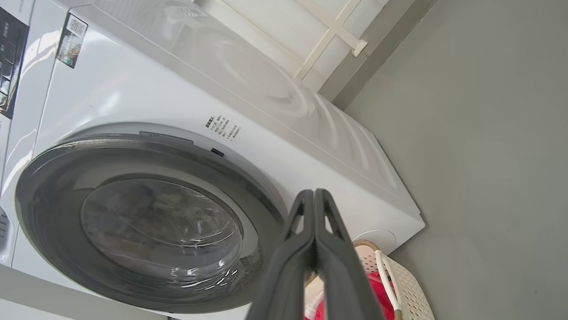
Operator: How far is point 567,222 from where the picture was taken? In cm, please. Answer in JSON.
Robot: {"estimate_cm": 37.6}
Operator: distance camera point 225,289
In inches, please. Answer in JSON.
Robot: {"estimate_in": 24.4}
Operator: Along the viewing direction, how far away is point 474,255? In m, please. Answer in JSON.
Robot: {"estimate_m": 0.483}
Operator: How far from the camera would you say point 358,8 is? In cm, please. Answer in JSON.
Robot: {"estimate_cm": 108.8}
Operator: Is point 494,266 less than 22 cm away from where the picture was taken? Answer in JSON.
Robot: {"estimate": false}
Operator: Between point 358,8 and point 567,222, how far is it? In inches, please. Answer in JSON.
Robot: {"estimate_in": 40.0}
